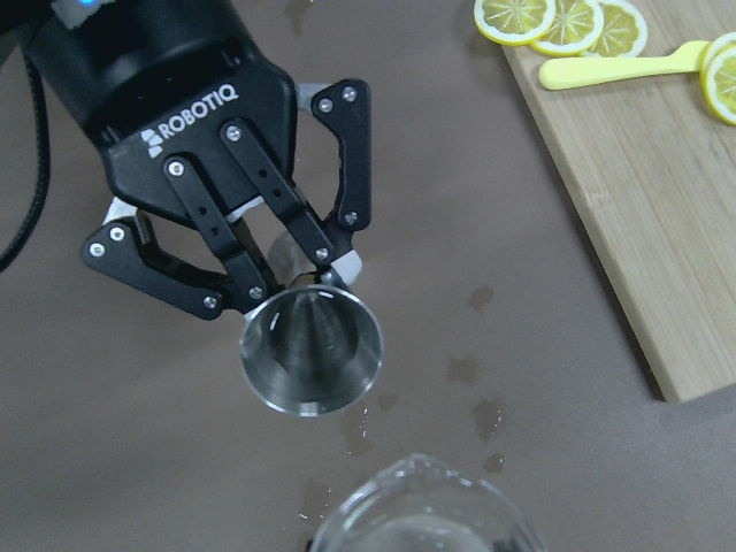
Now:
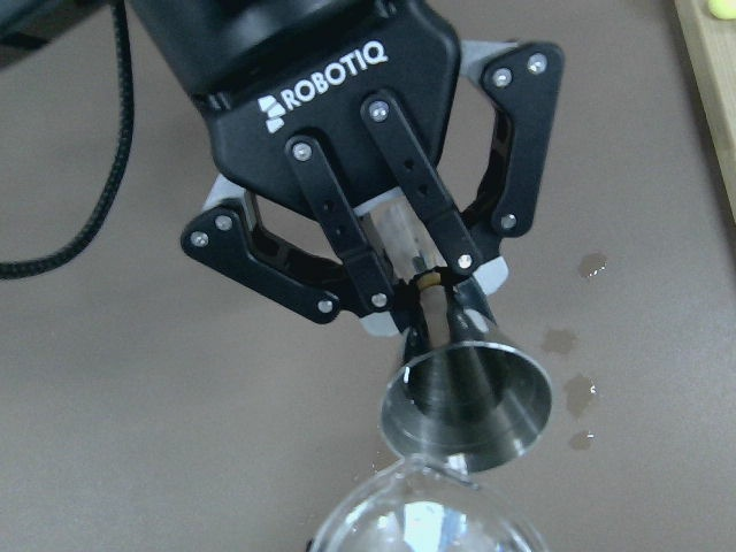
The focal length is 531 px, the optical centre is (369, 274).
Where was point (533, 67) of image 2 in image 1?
[346, 96]
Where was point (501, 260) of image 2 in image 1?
[355, 253]
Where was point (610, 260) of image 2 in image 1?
[496, 292]
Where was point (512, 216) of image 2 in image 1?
[354, 213]
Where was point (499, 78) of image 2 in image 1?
[324, 106]
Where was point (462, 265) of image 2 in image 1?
[320, 256]
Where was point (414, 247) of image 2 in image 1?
[286, 260]
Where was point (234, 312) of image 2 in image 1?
[156, 377]
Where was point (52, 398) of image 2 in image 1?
out of view
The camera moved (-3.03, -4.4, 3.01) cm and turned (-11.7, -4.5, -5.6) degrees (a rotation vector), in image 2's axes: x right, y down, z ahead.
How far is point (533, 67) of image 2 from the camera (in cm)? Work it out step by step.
Same point in image 1: (346, 96)
Lens distortion: small
Corrected for the turn = (346, 96) rotated by (11.7, 4.5, 5.6) degrees = (412, -35)
Shift in x = 412 - 533 = -121 px
Pixels from centre = 412 - 369 = 43 px
Depth = (focal length × move right - pixels from centre × move ahead) / shift = (531 × (-3.03) - 43 × 3.01) / (-121) = (-1608.93 - 129.43) / (-121) = -1738.36 / (-121) = 14.4 cm
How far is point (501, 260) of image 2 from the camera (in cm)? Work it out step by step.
Same point in image 1: (355, 253)
Lens distortion: small
Corrected for the turn = (355, 253) rotated by (11.7, 4.5, 5.6) degrees = (405, 143)
Shift in y = 143 - 260 = -117 px
Pixels from centre = 143 - 274 = -131 px
Depth = (focal length × move down - pixels from centre × move ahead) / shift = (531 × (-4.4) - (-131) × 3.01) / (-117) = (-2336.4 - (-394.31)) / (-117) = -1942.09 / (-117) = 16.6 cm
